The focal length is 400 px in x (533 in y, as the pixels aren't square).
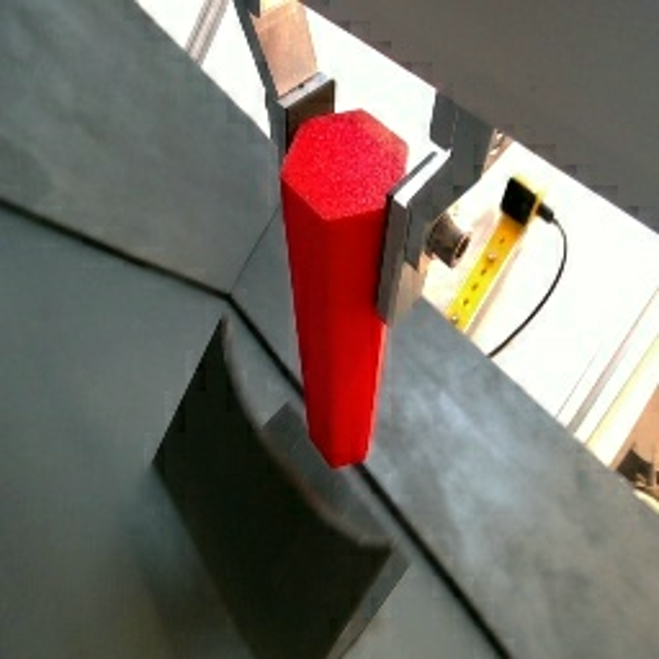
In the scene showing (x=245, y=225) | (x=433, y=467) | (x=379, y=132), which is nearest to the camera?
(x=379, y=132)

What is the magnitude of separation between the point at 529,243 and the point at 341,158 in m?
0.541

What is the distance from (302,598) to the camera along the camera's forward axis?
171 mm

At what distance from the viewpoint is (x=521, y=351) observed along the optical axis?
0.560 m

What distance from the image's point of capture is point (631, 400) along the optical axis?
48.5 cm

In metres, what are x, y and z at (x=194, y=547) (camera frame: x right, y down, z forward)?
(-0.064, 0.081, 0.201)

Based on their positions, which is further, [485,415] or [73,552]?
[485,415]

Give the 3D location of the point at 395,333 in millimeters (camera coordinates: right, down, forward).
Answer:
(90, 1, 494)

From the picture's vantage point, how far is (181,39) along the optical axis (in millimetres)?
948

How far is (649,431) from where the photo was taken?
3.793m

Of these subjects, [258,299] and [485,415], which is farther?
[258,299]

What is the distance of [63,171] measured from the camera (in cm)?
33.9

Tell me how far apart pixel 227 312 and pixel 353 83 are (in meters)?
0.508

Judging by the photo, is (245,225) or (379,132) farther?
(245,225)

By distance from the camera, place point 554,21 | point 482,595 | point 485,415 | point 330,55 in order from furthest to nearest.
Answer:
point 330,55
point 485,415
point 482,595
point 554,21

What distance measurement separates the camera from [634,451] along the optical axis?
12.555ft

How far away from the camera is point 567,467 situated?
0.413 m

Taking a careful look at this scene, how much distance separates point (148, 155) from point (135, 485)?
300 millimetres

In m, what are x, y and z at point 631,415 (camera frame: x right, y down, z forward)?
(0.381, 0.077, 0.490)

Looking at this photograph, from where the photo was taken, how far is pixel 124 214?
0.388 metres

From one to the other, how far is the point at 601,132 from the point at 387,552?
130 mm

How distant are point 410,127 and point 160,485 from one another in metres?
0.676

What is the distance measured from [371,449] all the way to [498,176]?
1.291 ft
